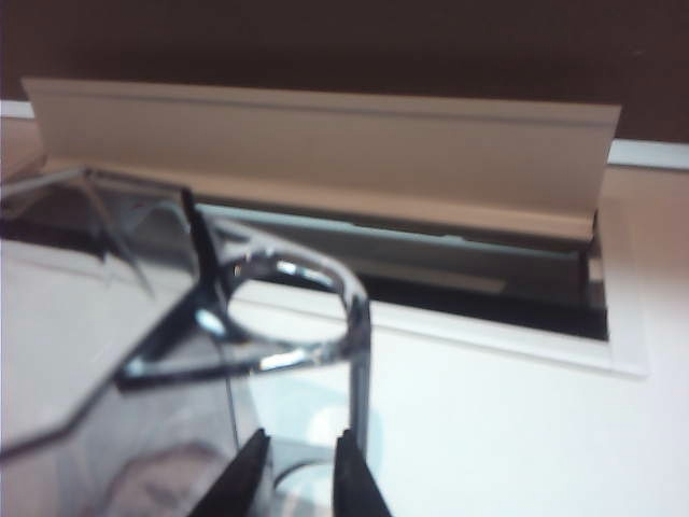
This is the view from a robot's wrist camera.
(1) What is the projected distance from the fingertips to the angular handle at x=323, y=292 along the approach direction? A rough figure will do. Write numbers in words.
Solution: Twelve centimetres.
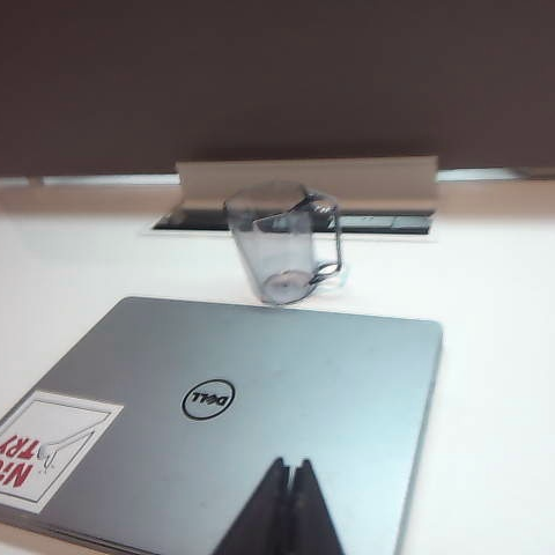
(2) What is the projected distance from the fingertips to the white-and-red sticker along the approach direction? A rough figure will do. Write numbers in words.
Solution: Nineteen centimetres.
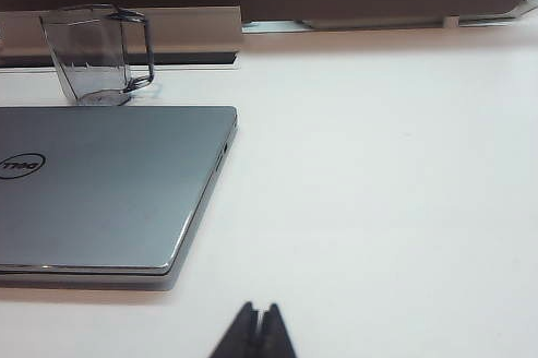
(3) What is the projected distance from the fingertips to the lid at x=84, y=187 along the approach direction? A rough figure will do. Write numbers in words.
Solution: Twenty-four centimetres.
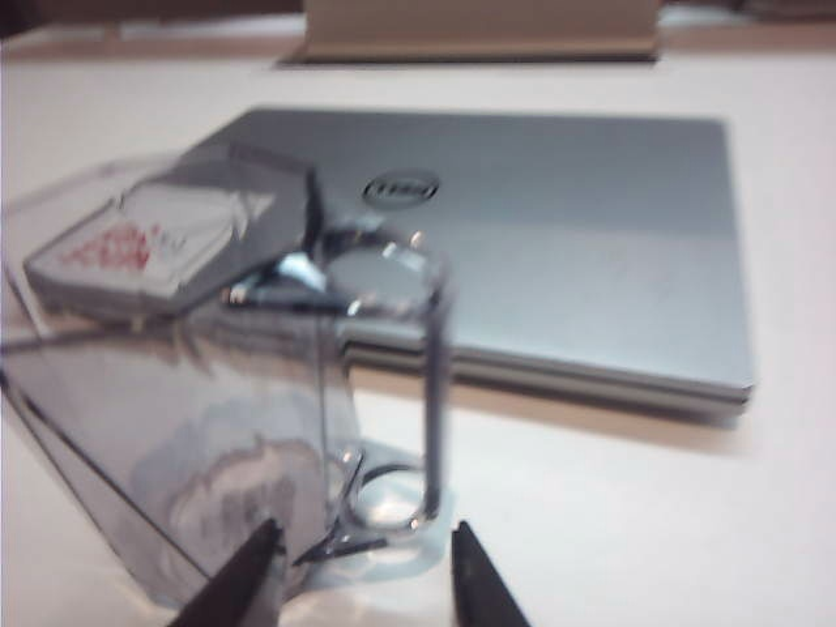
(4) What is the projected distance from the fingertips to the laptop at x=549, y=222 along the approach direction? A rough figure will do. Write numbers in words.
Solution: Nineteen centimetres.
